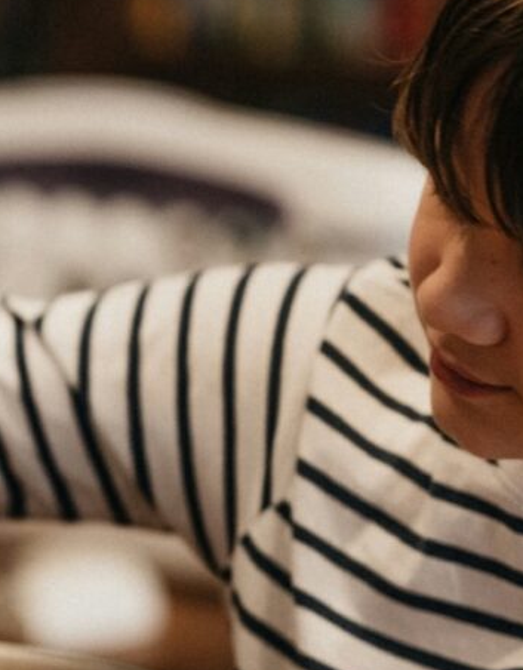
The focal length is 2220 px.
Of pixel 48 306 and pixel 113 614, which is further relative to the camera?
pixel 113 614

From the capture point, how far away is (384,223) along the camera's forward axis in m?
2.21

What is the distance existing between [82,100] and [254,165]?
0.84ft

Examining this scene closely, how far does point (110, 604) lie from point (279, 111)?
956 millimetres

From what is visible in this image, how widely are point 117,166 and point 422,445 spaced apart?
62.2 inches

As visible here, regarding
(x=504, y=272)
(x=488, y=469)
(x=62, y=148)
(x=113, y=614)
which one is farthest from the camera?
(x=62, y=148)

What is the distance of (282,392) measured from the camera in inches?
40.2

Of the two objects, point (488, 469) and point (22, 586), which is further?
point (22, 586)

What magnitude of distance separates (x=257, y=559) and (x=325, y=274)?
0.48ft

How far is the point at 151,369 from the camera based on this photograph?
105cm

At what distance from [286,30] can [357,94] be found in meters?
0.12

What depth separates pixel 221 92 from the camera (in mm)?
2840

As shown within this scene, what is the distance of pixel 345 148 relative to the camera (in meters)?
2.33

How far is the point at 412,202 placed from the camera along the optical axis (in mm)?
2203

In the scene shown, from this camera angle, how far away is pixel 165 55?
9.27 ft

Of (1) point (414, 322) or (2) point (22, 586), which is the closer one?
(1) point (414, 322)

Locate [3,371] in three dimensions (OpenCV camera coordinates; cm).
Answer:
(-12, 2, 105)

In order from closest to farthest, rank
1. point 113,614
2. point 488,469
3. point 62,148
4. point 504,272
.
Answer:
point 504,272 → point 488,469 → point 113,614 → point 62,148

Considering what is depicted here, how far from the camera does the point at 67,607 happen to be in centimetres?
218

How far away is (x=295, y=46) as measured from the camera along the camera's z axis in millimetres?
2824

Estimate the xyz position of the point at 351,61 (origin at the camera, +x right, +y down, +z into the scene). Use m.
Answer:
(0.11, -0.34, 2.79)

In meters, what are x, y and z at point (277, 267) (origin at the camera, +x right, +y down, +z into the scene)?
(0.01, -0.03, 1.07)

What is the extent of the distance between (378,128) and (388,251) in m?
0.75
